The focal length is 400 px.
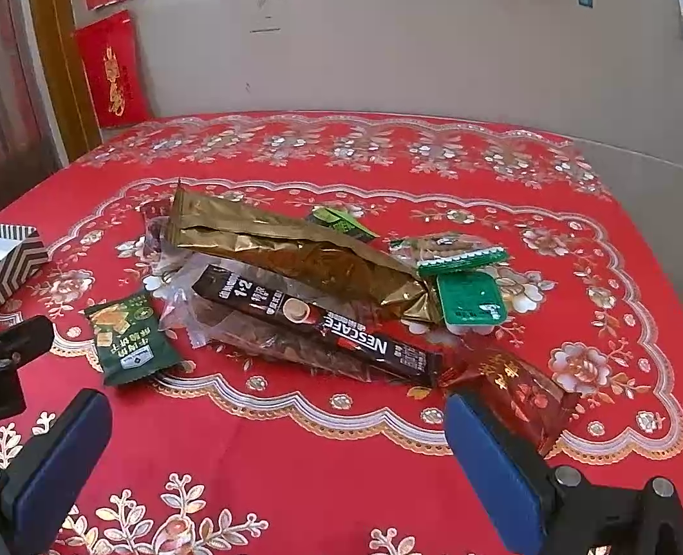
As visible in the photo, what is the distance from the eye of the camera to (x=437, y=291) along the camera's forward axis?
26.0cm

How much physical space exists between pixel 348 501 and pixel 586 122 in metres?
0.705

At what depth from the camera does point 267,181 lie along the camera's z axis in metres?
0.431

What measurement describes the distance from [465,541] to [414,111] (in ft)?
2.103

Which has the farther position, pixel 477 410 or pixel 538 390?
pixel 538 390

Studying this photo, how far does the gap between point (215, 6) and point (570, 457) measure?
31.02 inches

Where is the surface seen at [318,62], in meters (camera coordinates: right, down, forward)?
(-0.028, -0.372, 0.617)

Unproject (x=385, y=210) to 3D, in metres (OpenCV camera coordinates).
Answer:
(0.043, -0.063, 0.375)

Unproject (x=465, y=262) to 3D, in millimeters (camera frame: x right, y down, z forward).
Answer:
(84, -10, 259)

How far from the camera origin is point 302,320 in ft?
0.690

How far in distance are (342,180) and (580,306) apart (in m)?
0.277

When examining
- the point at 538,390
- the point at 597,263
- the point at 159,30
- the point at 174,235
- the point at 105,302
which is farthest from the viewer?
the point at 159,30

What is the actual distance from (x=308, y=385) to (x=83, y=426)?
0.148 meters

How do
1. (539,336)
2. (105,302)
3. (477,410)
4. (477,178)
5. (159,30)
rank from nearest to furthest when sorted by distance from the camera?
(477,410)
(539,336)
(105,302)
(477,178)
(159,30)

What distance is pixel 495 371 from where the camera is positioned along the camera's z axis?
193 millimetres

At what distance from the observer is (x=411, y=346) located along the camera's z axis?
0.752ft

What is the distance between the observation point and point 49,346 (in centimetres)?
14.9

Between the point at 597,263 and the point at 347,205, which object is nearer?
the point at 597,263

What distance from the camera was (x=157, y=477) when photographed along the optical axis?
0.167m

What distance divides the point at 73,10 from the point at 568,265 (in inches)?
39.68

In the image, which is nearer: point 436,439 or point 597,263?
point 436,439

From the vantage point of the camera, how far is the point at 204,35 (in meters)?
0.609

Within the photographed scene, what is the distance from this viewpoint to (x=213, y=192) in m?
0.416
